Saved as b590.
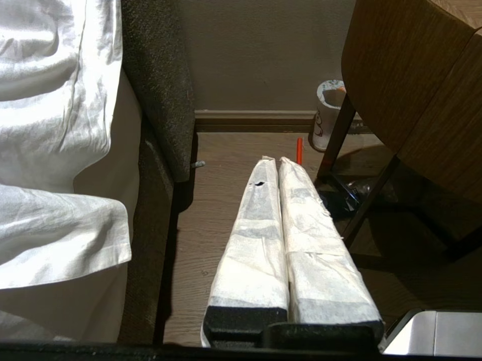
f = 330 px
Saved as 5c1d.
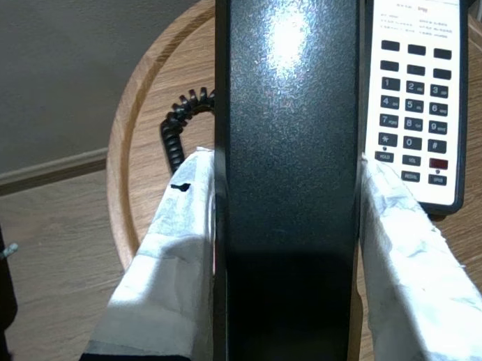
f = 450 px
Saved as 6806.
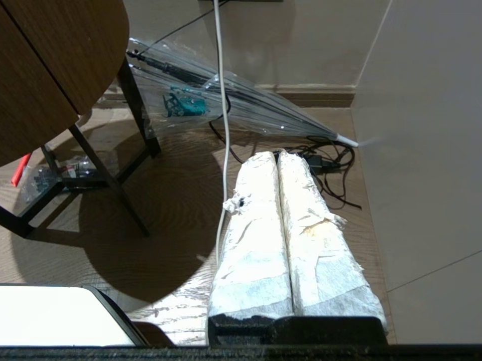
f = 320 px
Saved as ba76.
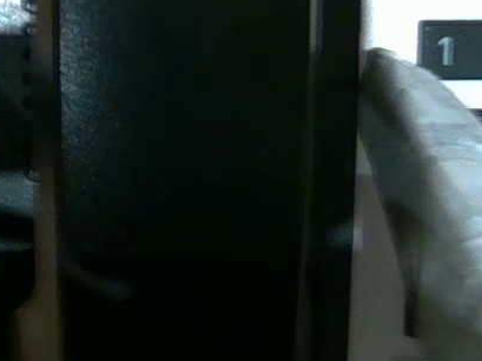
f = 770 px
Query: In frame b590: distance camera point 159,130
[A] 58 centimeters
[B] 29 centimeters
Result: [A]
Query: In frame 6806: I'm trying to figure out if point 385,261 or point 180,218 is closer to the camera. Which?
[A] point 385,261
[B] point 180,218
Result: [A]
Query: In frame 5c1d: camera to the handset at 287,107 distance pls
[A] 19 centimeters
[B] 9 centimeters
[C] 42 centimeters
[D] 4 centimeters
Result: [B]
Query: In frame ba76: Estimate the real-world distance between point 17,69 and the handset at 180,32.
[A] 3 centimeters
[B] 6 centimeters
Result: [A]
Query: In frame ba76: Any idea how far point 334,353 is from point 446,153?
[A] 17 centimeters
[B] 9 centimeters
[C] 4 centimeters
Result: [C]
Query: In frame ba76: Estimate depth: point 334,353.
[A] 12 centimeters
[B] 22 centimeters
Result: [A]
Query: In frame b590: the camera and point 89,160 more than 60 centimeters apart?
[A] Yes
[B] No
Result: [B]
